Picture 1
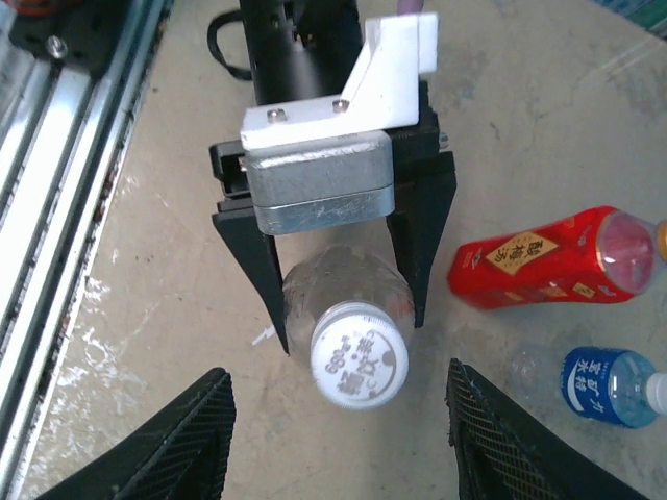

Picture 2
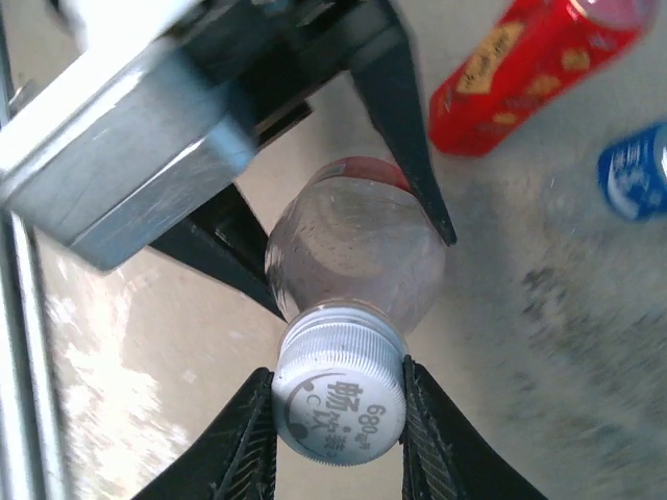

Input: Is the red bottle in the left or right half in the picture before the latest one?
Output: right
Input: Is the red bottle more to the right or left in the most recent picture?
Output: right
